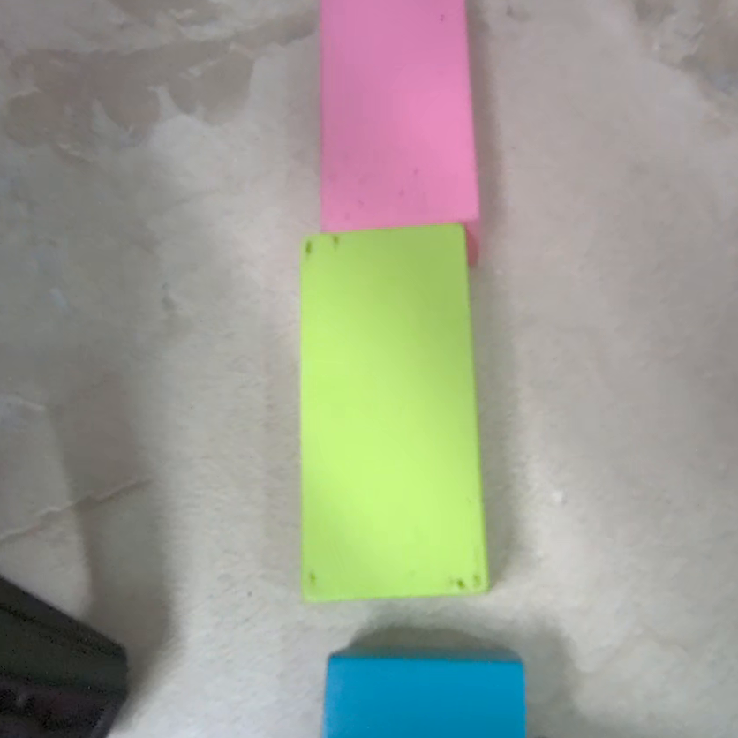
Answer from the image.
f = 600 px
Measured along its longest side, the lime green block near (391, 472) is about 0.059 m.
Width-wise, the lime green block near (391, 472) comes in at 0.029 m.
